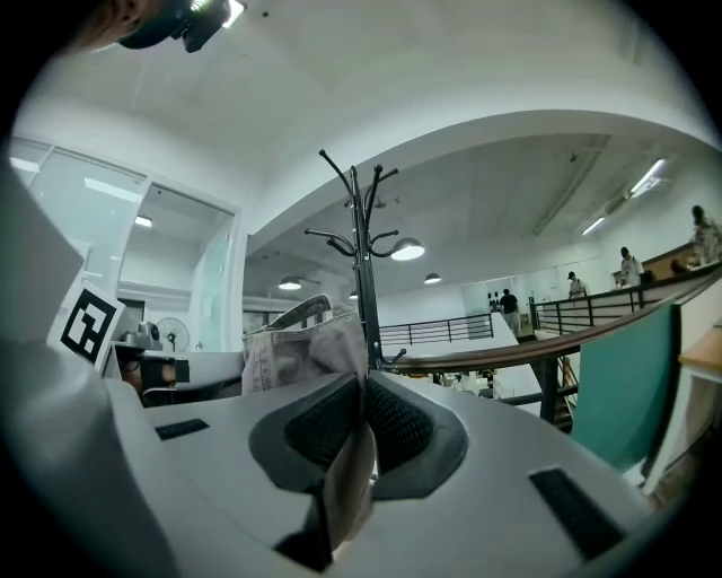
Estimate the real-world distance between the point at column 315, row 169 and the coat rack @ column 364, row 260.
~117.1 centimeters
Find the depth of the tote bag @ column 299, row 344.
~12.0 centimeters
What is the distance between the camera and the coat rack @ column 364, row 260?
~47.8 centimeters
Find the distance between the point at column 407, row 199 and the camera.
~277.4 centimeters
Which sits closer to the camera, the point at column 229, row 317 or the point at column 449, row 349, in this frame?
The point at column 229, row 317
